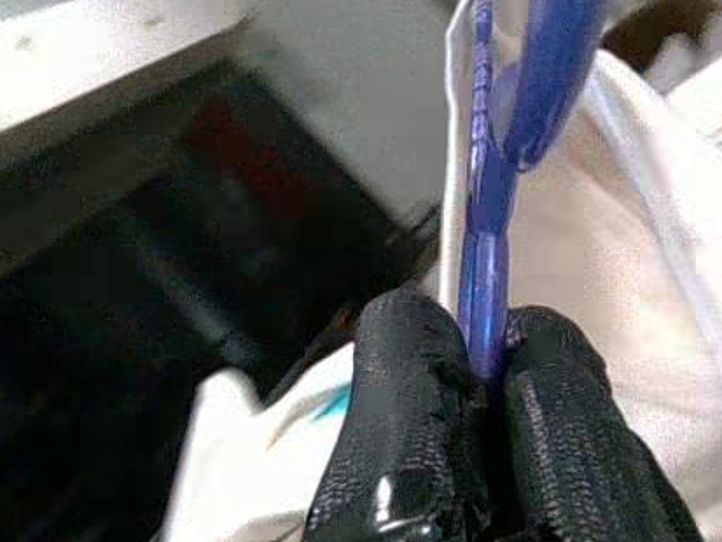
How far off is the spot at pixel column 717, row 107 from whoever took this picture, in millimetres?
347 mm
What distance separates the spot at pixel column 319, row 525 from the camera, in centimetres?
6.3 cm
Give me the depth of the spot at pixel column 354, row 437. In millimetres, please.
67 mm
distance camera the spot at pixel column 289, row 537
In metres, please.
0.415 m
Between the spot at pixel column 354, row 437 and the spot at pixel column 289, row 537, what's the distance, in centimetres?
37.6 cm
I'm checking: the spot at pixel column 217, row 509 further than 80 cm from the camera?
No
